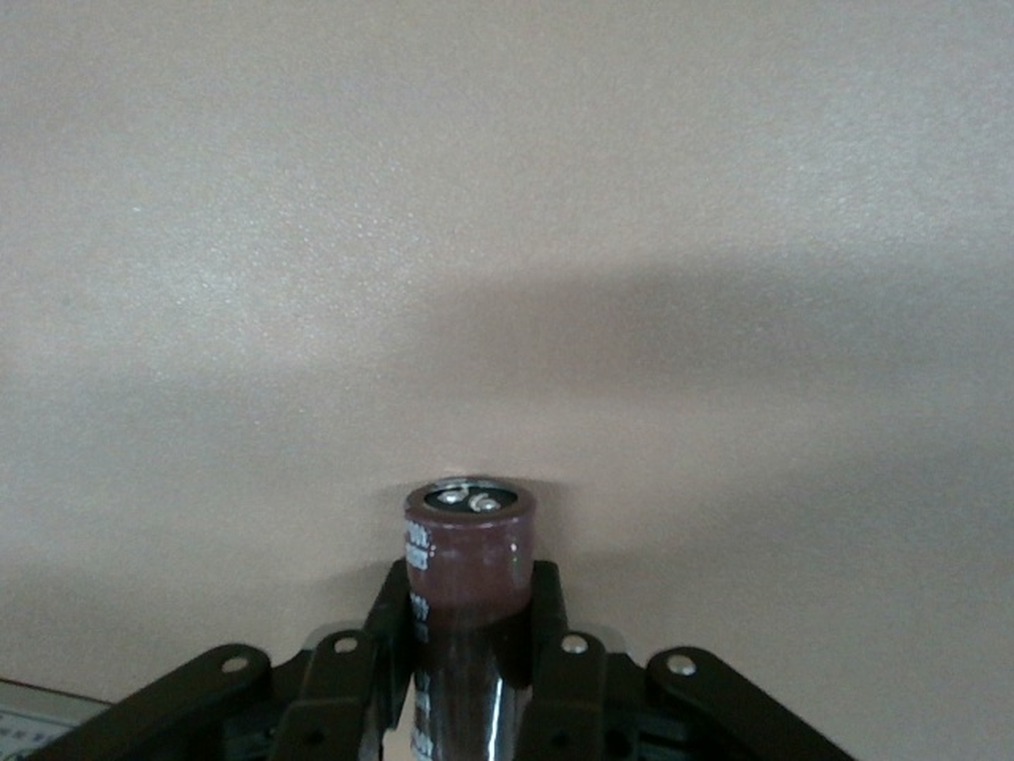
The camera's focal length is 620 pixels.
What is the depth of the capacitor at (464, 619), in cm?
13.3
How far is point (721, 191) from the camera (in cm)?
14.2
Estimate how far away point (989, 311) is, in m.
0.144
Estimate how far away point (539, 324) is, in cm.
14.8
